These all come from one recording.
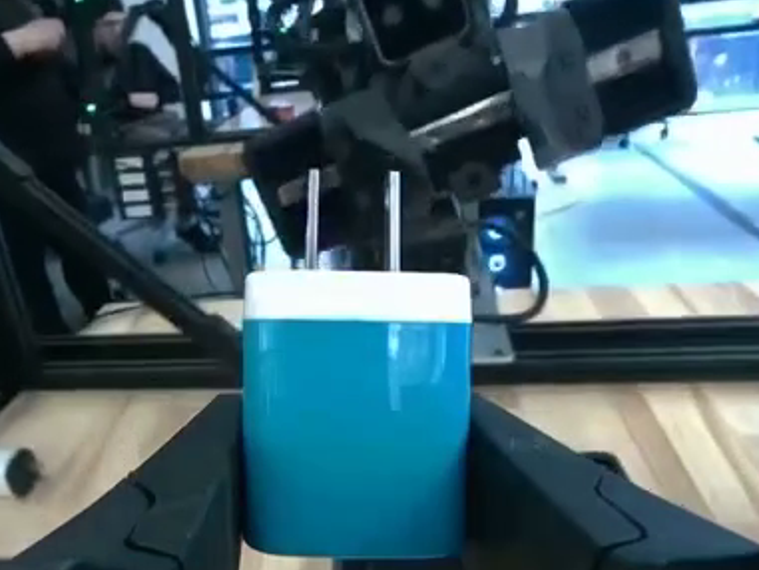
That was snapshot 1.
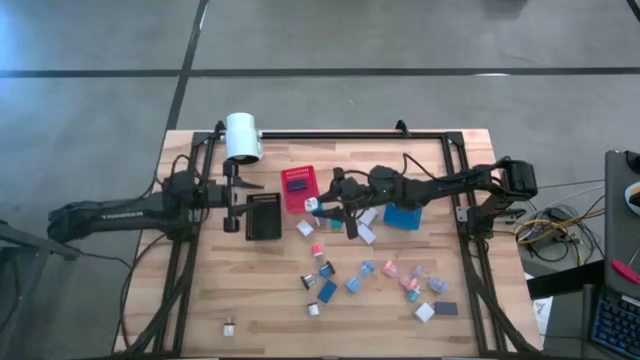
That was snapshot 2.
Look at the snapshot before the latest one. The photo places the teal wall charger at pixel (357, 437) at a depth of 0.088 m.
